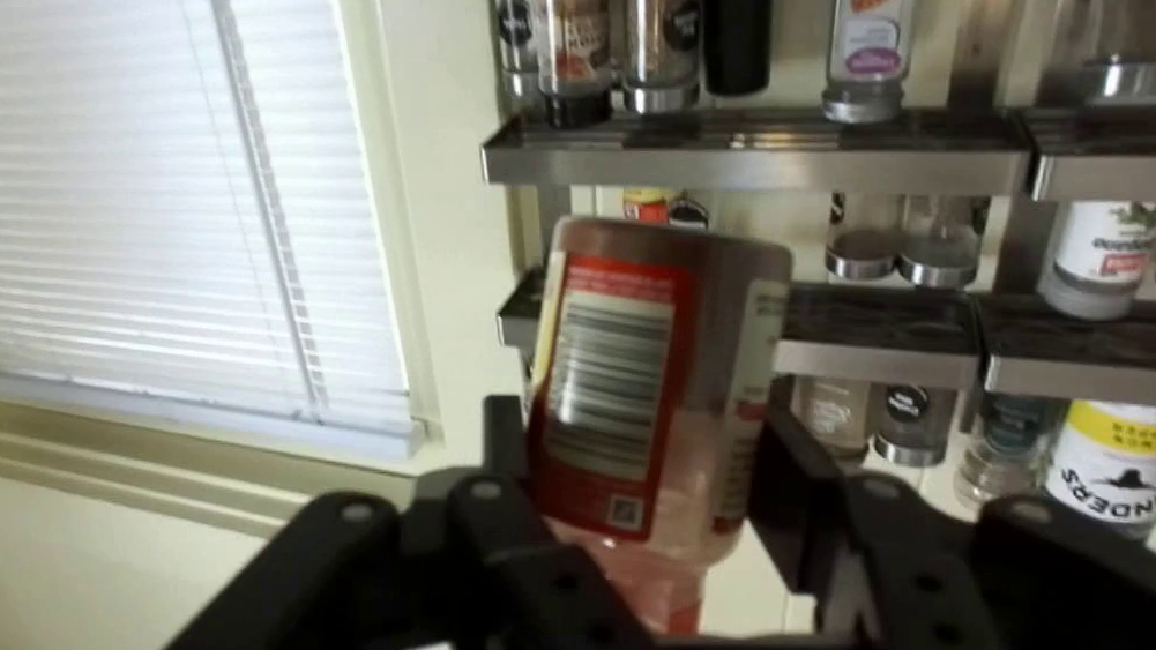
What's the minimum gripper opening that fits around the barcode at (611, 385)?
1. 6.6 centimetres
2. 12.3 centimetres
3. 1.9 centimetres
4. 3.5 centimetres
3.
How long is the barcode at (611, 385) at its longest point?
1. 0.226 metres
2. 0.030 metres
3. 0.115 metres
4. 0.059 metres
2.
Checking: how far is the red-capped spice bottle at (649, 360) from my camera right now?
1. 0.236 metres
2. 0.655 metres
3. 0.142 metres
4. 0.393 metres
3.
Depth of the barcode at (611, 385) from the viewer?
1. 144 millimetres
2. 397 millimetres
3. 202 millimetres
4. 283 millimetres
1.
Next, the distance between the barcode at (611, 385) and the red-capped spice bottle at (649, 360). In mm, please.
8 millimetres
